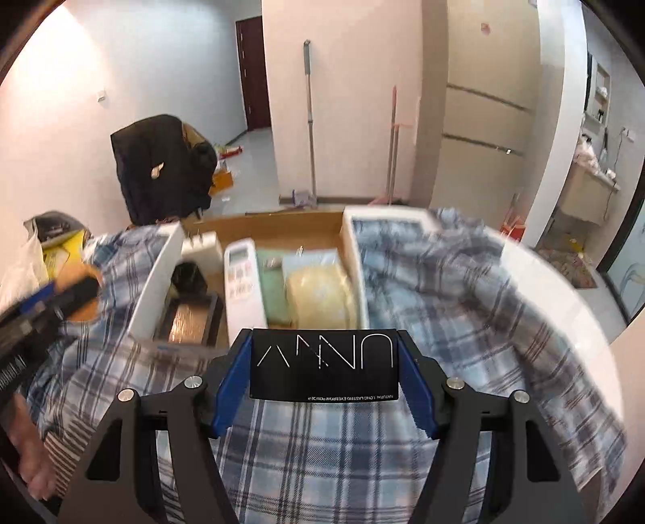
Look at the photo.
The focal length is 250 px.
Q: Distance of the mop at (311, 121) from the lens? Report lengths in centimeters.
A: 133.9cm or so.
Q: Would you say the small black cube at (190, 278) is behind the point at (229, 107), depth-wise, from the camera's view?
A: No.
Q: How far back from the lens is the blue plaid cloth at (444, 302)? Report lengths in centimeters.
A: It's about 25.7cm away.
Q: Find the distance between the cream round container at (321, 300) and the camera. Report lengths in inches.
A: I'd say 7.3in.
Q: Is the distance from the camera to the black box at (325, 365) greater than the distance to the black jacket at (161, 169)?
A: No.
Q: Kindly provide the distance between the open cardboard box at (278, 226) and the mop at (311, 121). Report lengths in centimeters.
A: My estimate is 133.0cm.
